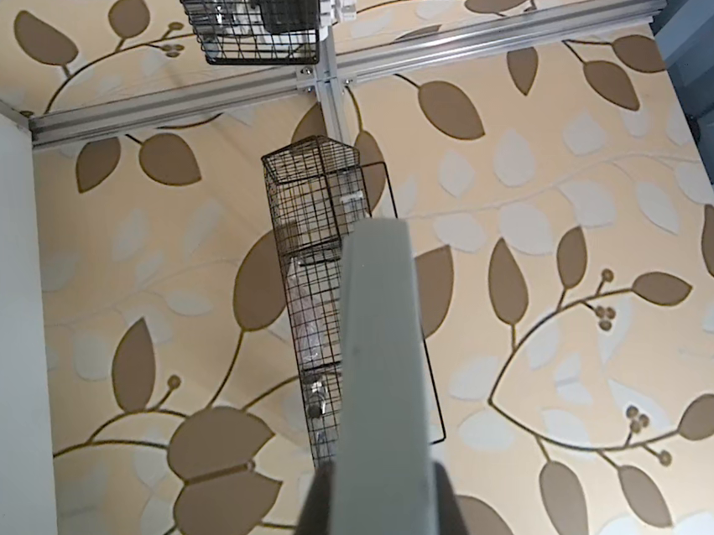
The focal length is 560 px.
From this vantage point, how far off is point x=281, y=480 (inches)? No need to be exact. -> Roughly 30 in.
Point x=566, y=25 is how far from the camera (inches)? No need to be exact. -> Estimated at 32 in.
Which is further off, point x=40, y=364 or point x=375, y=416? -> I'd go with point x=40, y=364.
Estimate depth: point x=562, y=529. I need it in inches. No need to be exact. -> Roughly 30 in from the viewpoint.
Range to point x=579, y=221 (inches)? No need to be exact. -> It's 31 in away.
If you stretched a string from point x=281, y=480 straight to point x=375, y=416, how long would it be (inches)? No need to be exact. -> roughly 29 in
